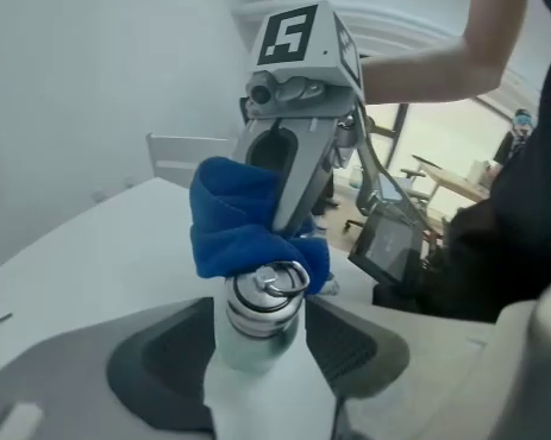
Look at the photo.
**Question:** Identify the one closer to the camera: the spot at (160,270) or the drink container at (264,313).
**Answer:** drink container at (264,313)

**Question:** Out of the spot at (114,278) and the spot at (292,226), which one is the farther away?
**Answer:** spot at (114,278)

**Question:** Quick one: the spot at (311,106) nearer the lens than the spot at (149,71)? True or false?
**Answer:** true

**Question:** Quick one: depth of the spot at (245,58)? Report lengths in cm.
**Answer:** 175

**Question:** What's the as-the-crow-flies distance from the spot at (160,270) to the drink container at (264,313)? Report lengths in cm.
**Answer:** 22

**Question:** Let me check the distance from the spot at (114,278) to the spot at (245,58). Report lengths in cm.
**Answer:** 264

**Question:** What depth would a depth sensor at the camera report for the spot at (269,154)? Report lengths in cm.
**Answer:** 16

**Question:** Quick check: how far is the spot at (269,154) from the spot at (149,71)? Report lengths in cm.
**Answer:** 156

